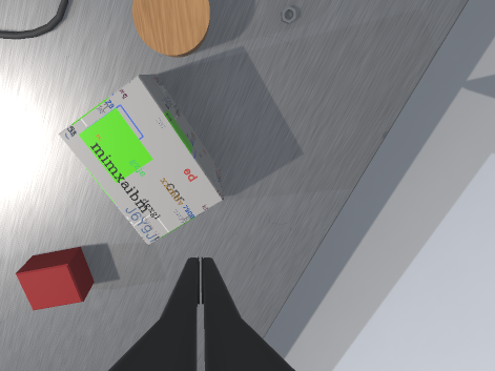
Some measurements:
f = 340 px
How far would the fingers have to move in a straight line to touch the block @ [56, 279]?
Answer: 19 cm
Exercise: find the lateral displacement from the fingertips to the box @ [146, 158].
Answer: 3 cm left
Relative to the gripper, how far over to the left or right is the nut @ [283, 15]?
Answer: 6 cm right
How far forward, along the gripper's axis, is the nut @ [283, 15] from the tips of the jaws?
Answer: 14 cm
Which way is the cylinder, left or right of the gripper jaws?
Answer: left
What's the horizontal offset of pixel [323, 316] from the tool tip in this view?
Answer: 19 cm right
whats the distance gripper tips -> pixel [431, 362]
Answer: 31 cm
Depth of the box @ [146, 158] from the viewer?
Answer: 21 cm
